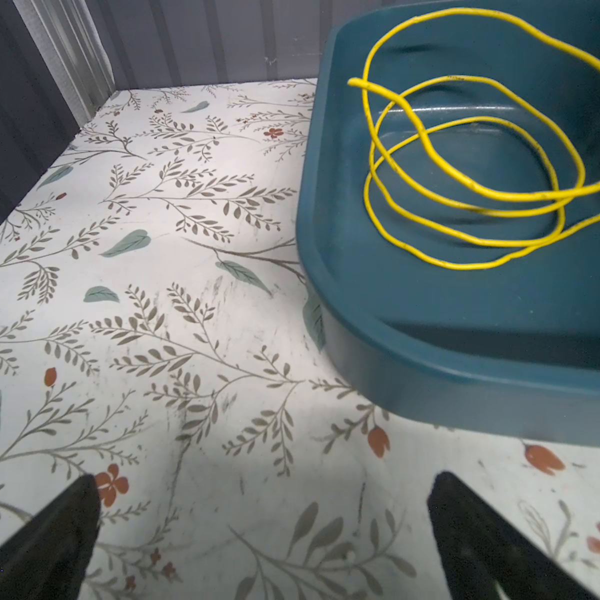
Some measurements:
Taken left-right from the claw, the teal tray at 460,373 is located 0.045m to the right.
